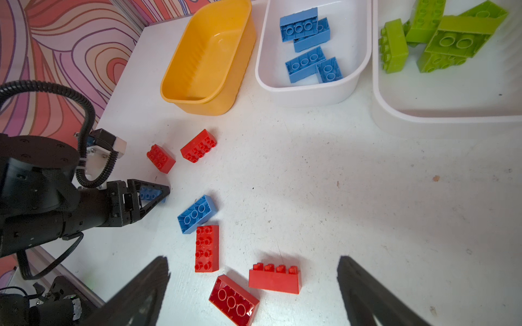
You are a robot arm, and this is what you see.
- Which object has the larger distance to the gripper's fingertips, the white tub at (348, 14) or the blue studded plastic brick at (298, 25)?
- the white tub
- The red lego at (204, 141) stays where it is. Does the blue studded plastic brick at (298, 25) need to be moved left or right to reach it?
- left
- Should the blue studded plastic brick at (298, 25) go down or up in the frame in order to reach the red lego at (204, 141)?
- down
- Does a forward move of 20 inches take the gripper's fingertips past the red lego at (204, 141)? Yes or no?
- yes
